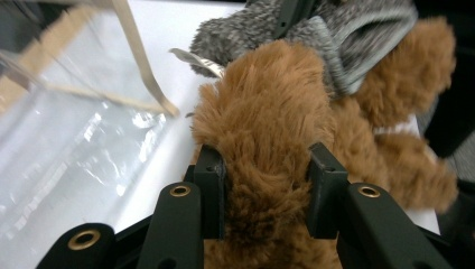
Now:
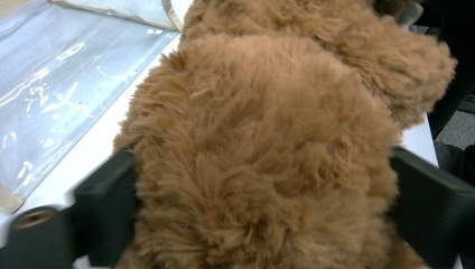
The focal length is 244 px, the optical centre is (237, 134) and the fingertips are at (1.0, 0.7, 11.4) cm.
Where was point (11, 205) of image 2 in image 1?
out of view
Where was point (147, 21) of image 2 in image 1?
[139, 106]
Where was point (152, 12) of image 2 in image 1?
[142, 99]
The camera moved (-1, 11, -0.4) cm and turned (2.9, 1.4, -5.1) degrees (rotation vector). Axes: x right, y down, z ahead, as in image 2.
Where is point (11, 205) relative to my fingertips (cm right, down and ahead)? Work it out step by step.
Match in image 1: out of view, so can't triangulate
Depth by eye ~ 16.9 cm
Right of the camera ~ -15.8 cm
Down from the camera ~ 5.0 cm
From the fingertips = (right, down, depth) - fingertips = (-15.8, 5.0, 16.9) - (1.0, 0.7, 11.4) = (-16.8, 4.3, 5.5) cm
Between the fingers? no
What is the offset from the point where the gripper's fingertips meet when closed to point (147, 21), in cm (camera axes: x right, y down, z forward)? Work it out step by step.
Match in image 1: (139, 106)
Lens distortion: small
Without the rotation = (139, 106) rotated by (-2.9, -1.4, 5.1) degrees = (135, 109)
Shift in y = 109 - 21 = 88 px
Pixels from centre = 109 - 134 = -25 px
Depth = (focal length * move down - pixels from centre * move ahead) / shift = (244 * 11 - (-25) * (-0.4)) / 88 = (2684 - 10) / 88 = 2674 / 88 = 30.4 cm
Right of the camera = (x - centre x) * depth / focal length = (147 - 237) * 30.4 / 244 = -11.2 cm
Down from the camera = (y - centre y) * depth / focal length = (21 - 134) * 30.4 / 244 = -14.1 cm
From the fingertips = (right, down, depth) - fingertips = (-11.2, -14.1, 30.4) - (1.0, 0.7, 11.4) = (-12.2, -14.8, 19.0) cm
Between the fingers? no
